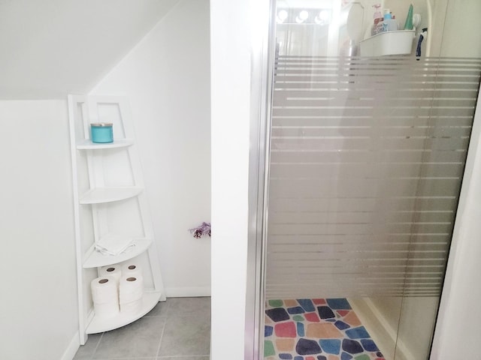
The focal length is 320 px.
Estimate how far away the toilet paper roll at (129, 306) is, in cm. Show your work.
Edge pixels: (120, 310), (142, 304)
Actual size: about 13.8 cm
Apparent size = sqrt((142 - 120)^2 + (310 - 304)^2) = 23 px
Distance = focal length * actual size / apparent size = 320 * 13.8 / 23 = 192.0 cm
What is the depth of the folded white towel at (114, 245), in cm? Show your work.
Edge pixels: (95, 242), (132, 246)
Actual size: about 22.4 cm
Apparent size = sqrt((132 - 95)^2 + (246 - 242)^2) = 37 px
Distance = focal length * actual size / apparent size = 320 * 22.4 / 37 = 193.7 cm
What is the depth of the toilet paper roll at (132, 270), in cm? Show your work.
Edge pixels: (121, 274), (142, 274)
Actual size: about 12.6 cm
Apparent size = 142 - 121 = 21 px
Distance = focal length * actual size / apparent size = 320 * 12.6 / 21 = 192.0 cm
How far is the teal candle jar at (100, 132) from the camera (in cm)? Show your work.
Edge pixels: (90, 133), (113, 133)
Actual size: about 12.8 cm
Apparent size = 113 - 90 = 23 px
Distance = focal length * actual size / apparent size = 320 * 12.8 / 23 = 178.1 cm
